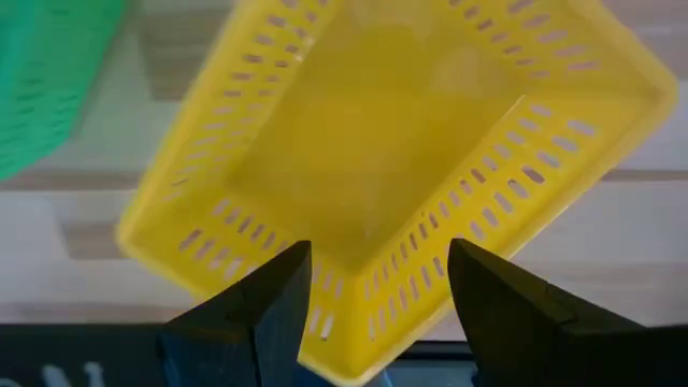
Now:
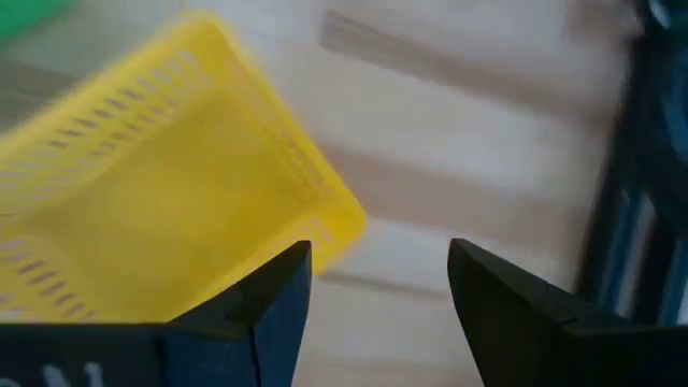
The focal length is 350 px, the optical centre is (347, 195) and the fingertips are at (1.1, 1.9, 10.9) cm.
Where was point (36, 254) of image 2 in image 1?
[241, 207]
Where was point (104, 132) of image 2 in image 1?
[268, 64]
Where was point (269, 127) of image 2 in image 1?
out of view
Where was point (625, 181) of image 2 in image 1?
out of view
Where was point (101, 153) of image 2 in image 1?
[269, 91]
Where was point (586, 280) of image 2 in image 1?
out of view
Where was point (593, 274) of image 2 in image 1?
out of view
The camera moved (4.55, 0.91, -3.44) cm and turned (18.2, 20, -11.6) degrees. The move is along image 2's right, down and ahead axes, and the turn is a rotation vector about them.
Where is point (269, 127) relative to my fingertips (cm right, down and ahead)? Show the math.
Same point in image 1: out of view, so can't triangulate
Depth by eye ≈ 19.7 cm
Right of the camera = (x - centre x) * depth / focal length = (269 - 347) * 19.7 / 350 = -4.4 cm
Down from the camera = (y - centre y) * depth / focal length = (127 - 195) * 19.7 / 350 = -3.8 cm
From the fingertips = (right, down, depth) - fingertips = (-4.4, -3.8, 19.7) - (1.1, 1.9, 10.9) = (-5.5, -5.7, 8.8) cm
Is that point where the fingertips would close? no
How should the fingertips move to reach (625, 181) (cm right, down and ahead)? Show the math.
Same point in image 1: out of view, so can't triangulate
Depth by eye ≈ 23.3 cm
Right of the camera ≈ 18.7 cm
Down from the camera ≈ -1.0 cm
From the fingertips = (right, down, depth) - fingertips = (18.7, -1.0, 23.3) - (1.1, 1.9, 10.9) = (17.6, -2.9, 12.4) cm
Is that point where the fingertips would close? no
